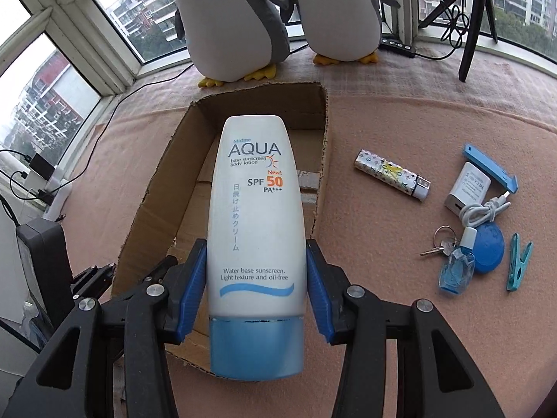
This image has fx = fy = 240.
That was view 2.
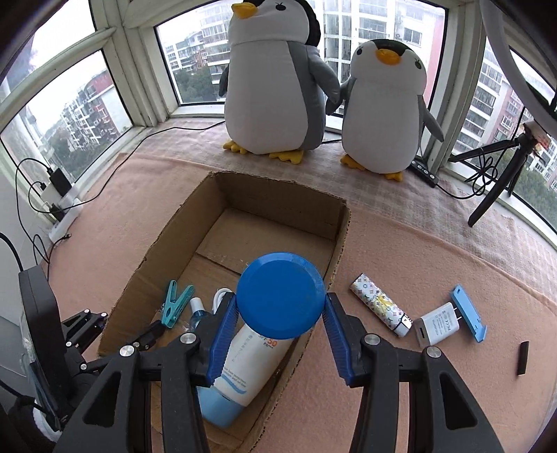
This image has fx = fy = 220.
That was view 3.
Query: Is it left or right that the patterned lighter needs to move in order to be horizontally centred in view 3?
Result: left
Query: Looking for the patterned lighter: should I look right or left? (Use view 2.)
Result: right
